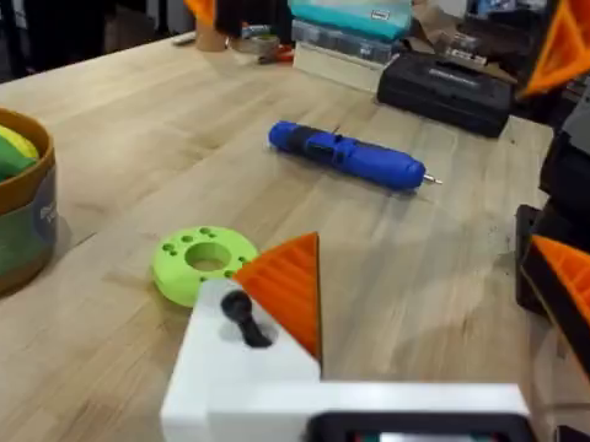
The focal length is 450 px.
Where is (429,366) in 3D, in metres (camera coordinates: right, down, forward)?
(0.107, 0.116, 0.349)

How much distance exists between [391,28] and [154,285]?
70.6cm

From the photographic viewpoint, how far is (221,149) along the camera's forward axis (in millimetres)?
583

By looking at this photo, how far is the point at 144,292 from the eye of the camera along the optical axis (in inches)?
14.39

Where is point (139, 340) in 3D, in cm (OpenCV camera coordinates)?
(-11.2, 8.7, 32.8)

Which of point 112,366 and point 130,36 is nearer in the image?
point 112,366

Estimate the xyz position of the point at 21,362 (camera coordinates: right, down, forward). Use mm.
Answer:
(-178, 93, 301)

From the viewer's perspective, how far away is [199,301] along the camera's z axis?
143 millimetres

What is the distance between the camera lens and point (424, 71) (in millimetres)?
857

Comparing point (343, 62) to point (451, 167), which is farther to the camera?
point (343, 62)

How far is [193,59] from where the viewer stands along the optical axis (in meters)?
0.846

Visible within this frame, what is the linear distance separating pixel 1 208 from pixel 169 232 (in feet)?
0.493

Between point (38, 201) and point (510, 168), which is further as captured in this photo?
point (510, 168)

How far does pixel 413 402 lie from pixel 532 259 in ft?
0.441

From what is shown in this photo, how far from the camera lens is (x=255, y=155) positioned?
583 mm

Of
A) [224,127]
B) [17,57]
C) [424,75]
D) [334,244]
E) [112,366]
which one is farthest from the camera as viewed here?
[17,57]

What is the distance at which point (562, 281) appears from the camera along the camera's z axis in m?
0.184

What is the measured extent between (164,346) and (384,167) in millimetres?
341

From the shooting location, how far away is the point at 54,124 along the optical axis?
56.0 centimetres

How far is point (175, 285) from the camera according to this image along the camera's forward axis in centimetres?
35.1

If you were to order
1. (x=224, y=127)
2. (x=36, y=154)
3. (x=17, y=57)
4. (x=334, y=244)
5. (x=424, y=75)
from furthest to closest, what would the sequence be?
(x=17, y=57) → (x=424, y=75) → (x=224, y=127) → (x=334, y=244) → (x=36, y=154)

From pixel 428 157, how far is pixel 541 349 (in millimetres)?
353

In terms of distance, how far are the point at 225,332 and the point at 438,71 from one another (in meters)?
0.869
